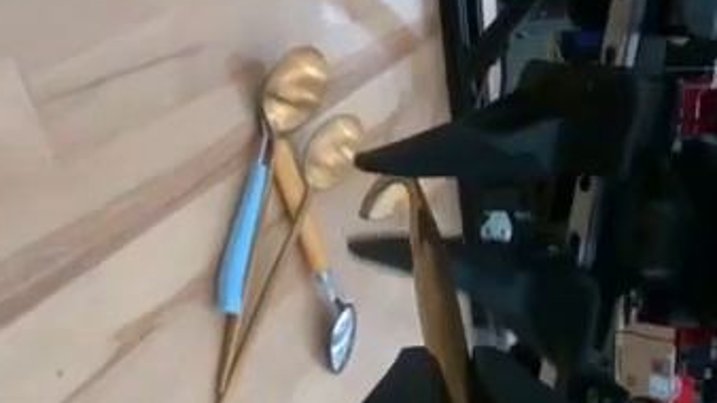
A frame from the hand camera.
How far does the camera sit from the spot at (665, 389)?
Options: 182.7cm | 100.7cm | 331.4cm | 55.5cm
331.4cm
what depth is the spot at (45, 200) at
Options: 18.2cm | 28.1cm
28.1cm
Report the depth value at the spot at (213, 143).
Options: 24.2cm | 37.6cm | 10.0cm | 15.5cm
37.6cm
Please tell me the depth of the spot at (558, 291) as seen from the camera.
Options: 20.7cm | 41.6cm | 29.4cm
20.7cm
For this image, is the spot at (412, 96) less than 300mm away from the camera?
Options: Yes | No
No
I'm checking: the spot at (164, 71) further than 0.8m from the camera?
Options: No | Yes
No
